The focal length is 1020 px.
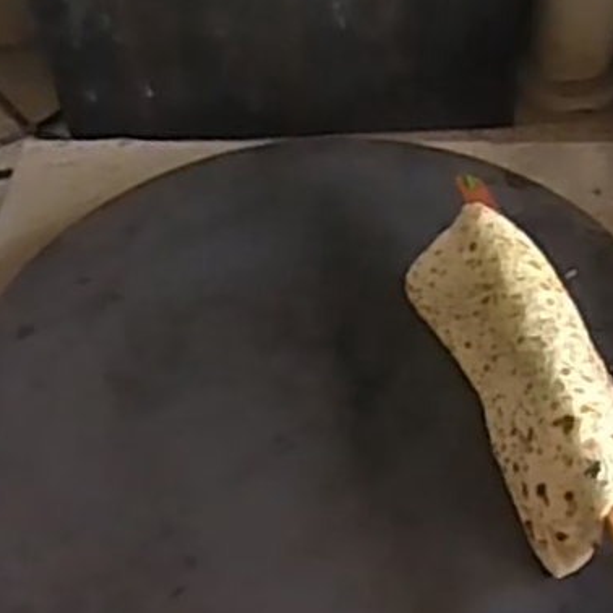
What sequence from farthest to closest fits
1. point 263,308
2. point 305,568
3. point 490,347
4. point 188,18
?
point 188,18
point 263,308
point 490,347
point 305,568

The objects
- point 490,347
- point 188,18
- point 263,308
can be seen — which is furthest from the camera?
point 188,18

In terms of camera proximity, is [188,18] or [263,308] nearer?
[263,308]

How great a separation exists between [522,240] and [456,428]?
139 millimetres

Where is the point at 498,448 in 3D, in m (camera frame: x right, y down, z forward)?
(0.126, 0.093, 0.657)

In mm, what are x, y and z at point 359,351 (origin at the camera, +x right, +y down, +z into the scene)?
(38, 32, 727)

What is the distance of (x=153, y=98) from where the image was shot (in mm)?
1164

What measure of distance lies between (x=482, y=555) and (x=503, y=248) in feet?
0.689

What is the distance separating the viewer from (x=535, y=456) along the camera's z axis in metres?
0.616

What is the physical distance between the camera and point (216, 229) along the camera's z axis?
82.8 cm

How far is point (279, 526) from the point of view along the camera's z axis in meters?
0.648

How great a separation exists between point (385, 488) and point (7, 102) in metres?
0.801

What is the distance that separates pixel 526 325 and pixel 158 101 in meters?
0.639

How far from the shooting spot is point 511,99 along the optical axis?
45.21 inches

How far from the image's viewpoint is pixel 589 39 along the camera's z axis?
112.5cm

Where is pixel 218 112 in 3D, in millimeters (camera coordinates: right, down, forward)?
(-94, -210, 1174)

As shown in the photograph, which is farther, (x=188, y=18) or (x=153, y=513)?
(x=188, y=18)

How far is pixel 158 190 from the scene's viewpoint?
0.868 meters

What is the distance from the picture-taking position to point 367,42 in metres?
1.117

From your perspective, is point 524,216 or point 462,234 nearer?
point 462,234

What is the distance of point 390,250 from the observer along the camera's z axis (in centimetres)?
78.3

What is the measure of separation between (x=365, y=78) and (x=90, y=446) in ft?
1.938

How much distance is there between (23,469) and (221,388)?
142 mm
